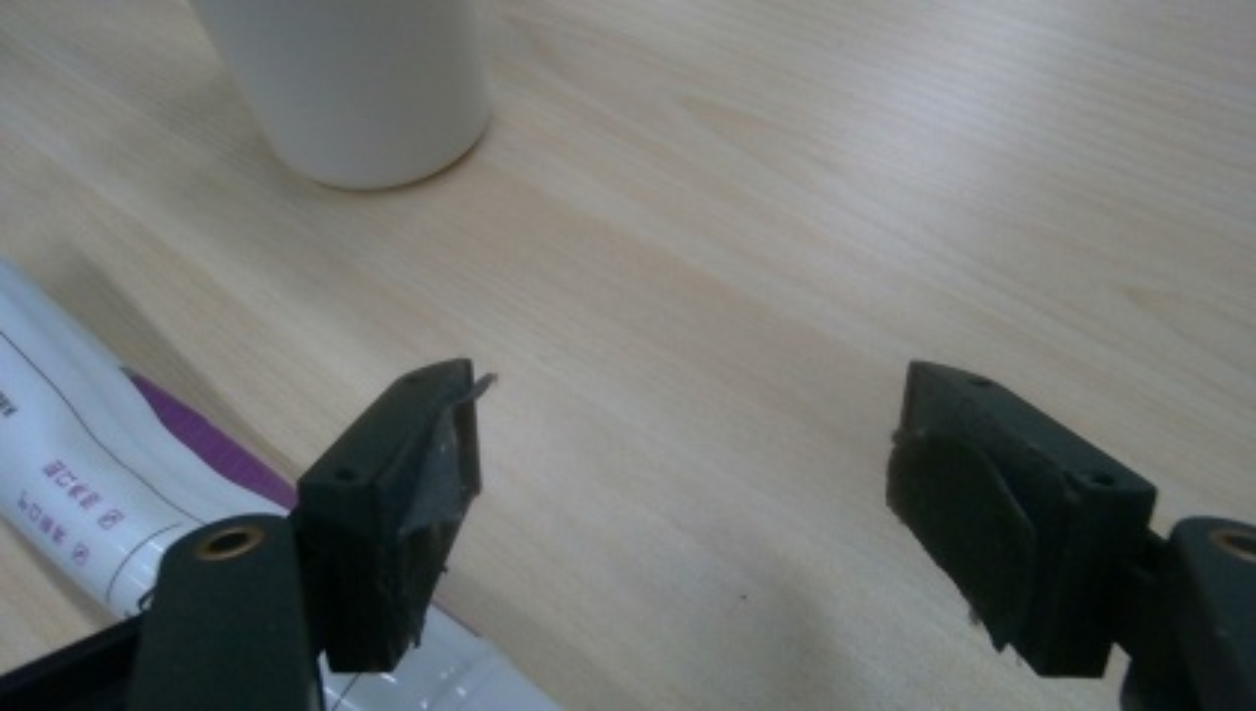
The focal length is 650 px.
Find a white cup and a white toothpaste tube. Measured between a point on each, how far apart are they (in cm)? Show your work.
White cup: at (353, 69), depth ≈ 16.4 cm
White toothpaste tube: at (122, 472), depth ≈ 11.6 cm
Offset across the image ≈ 9.7 cm
Depth offset = 16.4 - 11.6 = 4.8 cm
Distance = sqrt(offset across the image^2 + depth offset^2) = sqrt(9.7^2 + 4.8^2) = 10.8 cm
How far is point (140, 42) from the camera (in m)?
0.244
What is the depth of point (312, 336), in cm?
16.8
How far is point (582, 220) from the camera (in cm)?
19.2
